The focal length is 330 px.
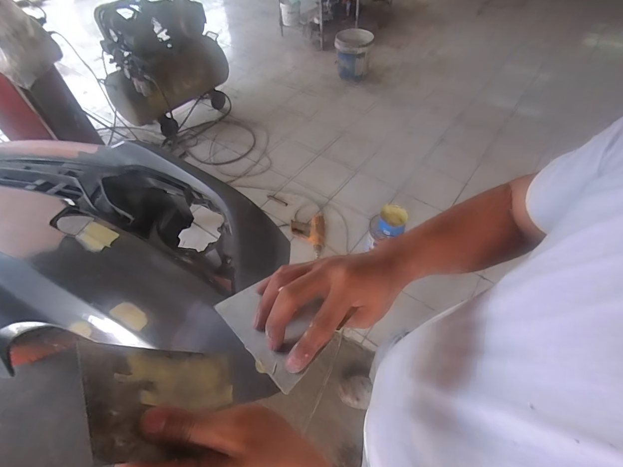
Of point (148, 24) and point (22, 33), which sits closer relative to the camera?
point (22, 33)

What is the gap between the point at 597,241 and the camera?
0.222 meters

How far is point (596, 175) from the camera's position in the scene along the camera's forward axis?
0.255 metres

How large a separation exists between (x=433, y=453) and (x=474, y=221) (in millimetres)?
245

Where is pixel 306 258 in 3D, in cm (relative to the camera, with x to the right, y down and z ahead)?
(-2.9, 13.7, 184.1)

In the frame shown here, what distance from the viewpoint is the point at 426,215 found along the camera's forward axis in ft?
7.045

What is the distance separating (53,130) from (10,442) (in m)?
1.480

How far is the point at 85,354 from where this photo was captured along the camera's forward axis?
9.09 inches

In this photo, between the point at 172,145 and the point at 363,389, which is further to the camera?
the point at 172,145

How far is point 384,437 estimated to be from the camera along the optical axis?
358mm

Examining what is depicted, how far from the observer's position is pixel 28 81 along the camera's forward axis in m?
1.427

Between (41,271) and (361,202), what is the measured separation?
64.92 inches

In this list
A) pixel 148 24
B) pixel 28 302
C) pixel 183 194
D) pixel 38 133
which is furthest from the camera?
pixel 148 24

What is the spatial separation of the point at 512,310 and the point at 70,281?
74.2 cm

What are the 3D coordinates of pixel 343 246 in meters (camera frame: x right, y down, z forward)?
(0.172, 0.069, 1.798)

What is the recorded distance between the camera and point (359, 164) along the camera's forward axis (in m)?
2.254

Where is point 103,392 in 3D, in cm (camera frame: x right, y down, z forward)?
(-13.7, 10.5, 21.8)

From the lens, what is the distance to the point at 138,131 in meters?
2.450

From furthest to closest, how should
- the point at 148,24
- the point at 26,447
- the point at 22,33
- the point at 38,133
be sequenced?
the point at 148,24
the point at 38,133
the point at 22,33
the point at 26,447

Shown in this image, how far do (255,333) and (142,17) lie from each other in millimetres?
2730

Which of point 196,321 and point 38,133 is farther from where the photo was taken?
point 38,133

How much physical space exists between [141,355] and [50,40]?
6.049 feet

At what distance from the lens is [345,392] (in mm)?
1261
